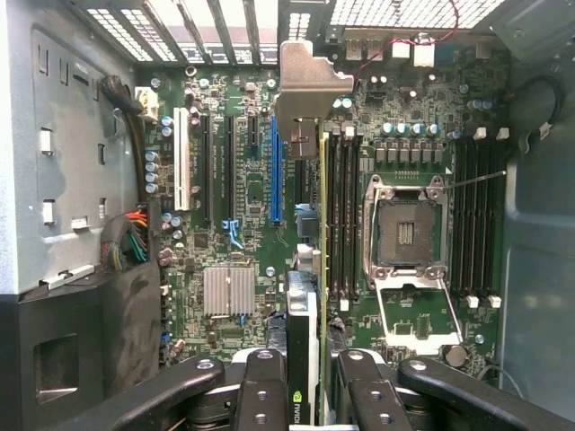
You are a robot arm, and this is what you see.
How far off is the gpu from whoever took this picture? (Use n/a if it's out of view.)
~12.6 cm

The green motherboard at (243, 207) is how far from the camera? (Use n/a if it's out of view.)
~31.4 cm

